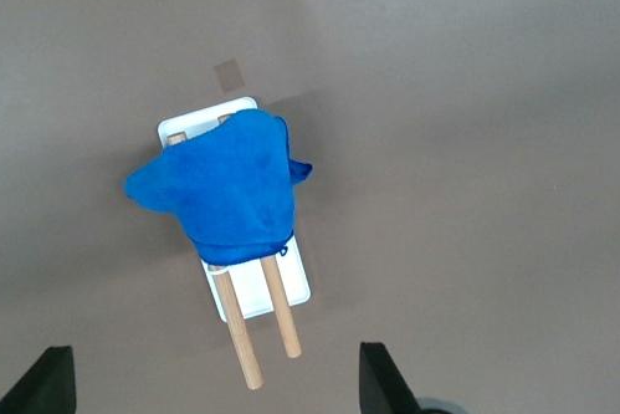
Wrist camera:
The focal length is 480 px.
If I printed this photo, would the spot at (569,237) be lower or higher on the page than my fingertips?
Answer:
higher
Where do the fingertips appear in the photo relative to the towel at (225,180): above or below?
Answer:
below
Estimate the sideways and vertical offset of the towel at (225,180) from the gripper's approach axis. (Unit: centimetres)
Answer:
left 0.9 centimetres and up 3.5 centimetres
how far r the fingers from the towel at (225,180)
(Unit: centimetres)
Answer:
22.0 centimetres
